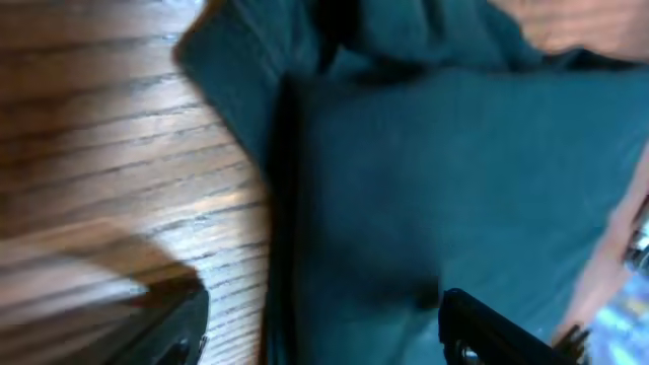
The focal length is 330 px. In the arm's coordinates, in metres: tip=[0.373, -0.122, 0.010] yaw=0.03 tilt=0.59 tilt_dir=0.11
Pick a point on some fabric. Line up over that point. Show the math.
Fabric: pixel (337, 91)
Going straight down, the gripper lands at: (302, 277)
Gap right in the picture: about 0.013 m
Gap up in the picture: about 0.056 m
Picture right, in the arm's axes = (cos(yaw), sin(yaw)) = (cos(0.03), sin(0.03)) = (1.000, 0.030)
Picture up, in the arm's axes = (-sin(yaw), cos(yaw)) = (-0.030, 1.000)
Move = gap right * picture right + gap up * picture up = 0.013 * (1.000, 0.030) + 0.056 * (-0.030, 1.000) = (0.011, 0.056) m
New position = tip + move = (0.373, -0.122) + (0.011, 0.056) = (0.384, -0.066) m
Length of the move = sqrt(0.011^2 + 0.056^2) = 0.057 m
Lined up before the move (within 0.02 m)? 0.057 >= 0.02, so no
